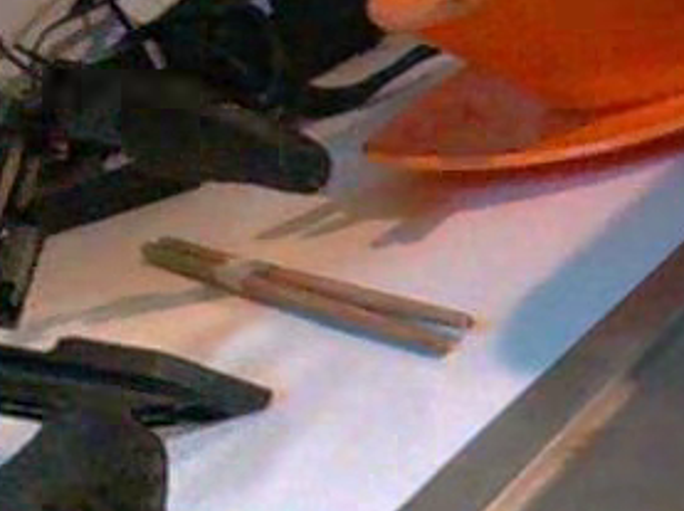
How long would a straight line from the point at (216,361) to the chopsticks at (309,294) be? Tell me briefly.
approx 3.6 cm
So how far away from us is the chopsticks at (309,294) in this picture? Tell me briefly.
31.4 cm from the camera.
Which is closer: the point at (502,191), the point at (154,11)? Answer in a sentence.
It looks like the point at (502,191) is nearer.
Can you tell if the point at (546,376) is closer to the camera than the point at (216,361)? Reply YES or NO.
YES
Calculate the distance from the point at (546,262) to the point at (154,11). Tell me briefly.
Best guess: 49.5 cm.
Quick one: the point at (379,364) nearer the lens than the point at (28,472)? Reply YES or NO.
NO
Tell me the distance from the viewpoint to the point at (546,262). Tell me briefly.
27.1 cm.
